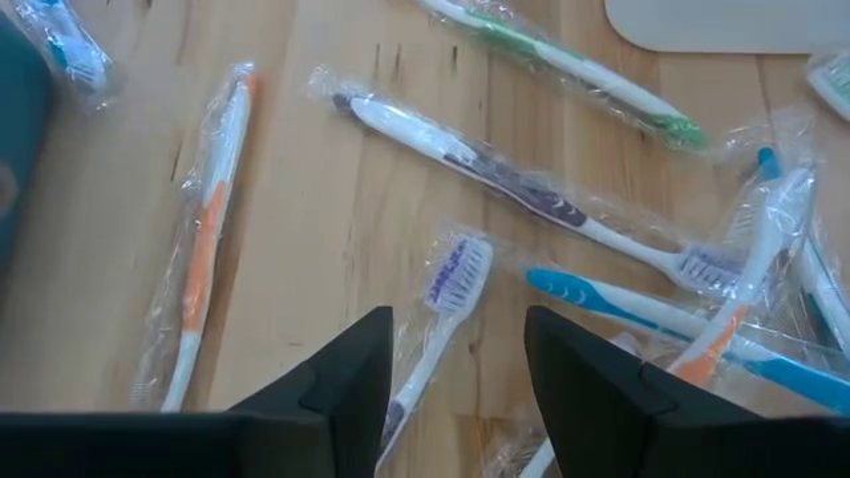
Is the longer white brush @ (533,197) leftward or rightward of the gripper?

Right.

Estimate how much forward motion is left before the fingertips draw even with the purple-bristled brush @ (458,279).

Estimated 1.7 inches.

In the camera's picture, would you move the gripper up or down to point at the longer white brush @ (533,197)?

Should be up.

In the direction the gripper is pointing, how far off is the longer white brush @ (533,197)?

Estimated 2.8 inches.

